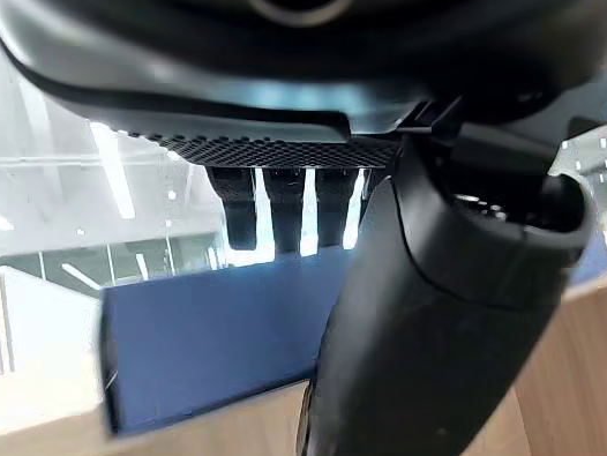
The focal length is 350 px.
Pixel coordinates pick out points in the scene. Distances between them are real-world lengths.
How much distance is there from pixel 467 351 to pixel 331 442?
37 millimetres

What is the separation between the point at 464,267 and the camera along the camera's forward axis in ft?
0.175

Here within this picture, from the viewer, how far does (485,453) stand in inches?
15.71

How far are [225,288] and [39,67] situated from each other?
6.8 centimetres

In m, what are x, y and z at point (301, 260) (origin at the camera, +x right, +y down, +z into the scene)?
(0.000, 0.011, 0.116)

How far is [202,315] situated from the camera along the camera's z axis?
10.0 cm

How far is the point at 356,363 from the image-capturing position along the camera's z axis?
0.067 meters

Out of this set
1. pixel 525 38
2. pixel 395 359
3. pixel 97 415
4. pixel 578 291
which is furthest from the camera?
pixel 578 291

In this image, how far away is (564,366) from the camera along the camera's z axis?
371 millimetres

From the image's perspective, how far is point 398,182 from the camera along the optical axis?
0.197 feet

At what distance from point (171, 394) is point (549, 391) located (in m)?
0.459

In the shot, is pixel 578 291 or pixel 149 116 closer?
pixel 149 116

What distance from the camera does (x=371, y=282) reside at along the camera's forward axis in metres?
0.063

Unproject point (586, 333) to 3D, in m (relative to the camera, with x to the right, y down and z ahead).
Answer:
(0.287, 0.106, 0.344)

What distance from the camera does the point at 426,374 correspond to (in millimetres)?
63

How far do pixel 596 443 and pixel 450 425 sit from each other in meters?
0.433

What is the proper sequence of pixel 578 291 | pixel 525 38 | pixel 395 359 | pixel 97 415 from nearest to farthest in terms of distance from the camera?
pixel 525 38, pixel 395 359, pixel 97 415, pixel 578 291

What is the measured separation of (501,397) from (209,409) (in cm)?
6.8

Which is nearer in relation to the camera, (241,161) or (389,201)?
(389,201)

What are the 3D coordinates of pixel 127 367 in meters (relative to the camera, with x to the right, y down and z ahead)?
(-0.044, 0.035, 0.090)

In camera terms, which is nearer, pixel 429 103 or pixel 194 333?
pixel 429 103

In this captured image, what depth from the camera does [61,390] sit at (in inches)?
3.87

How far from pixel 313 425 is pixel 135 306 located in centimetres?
5.5
